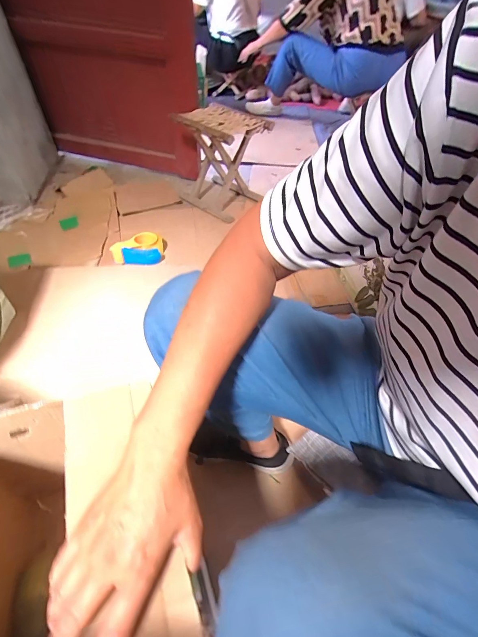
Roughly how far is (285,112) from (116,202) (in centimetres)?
164.7

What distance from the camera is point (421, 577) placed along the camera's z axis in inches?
7.54

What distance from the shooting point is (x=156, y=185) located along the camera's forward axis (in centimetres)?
141.2

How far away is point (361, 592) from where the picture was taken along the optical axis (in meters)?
0.172

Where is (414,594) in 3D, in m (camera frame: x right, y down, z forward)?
(0.100, 0.157, 0.182)

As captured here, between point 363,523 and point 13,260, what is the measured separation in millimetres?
1201

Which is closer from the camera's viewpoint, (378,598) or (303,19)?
(378,598)

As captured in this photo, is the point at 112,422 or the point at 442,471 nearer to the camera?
the point at 442,471

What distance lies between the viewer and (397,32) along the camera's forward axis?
64.93 inches

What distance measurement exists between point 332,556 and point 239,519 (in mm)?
515

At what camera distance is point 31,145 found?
1296 millimetres

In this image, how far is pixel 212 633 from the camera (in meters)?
0.482

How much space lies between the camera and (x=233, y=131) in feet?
3.680

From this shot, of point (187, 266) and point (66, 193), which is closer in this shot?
point (187, 266)

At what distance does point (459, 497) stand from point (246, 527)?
0.455 meters

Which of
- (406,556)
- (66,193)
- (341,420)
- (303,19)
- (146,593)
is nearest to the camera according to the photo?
(406,556)

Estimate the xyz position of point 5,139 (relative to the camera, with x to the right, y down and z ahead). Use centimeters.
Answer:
(-87.4, -67.1, 117.4)

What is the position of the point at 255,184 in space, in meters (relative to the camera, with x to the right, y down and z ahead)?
(0.084, -0.668, 1.540)

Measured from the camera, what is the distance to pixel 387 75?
1807 mm

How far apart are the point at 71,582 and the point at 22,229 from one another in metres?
1.267

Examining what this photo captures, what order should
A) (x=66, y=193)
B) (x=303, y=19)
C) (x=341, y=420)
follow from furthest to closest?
(x=303, y=19) → (x=66, y=193) → (x=341, y=420)

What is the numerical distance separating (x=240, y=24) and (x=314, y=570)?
2.959m

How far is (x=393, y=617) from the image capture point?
0.169 meters
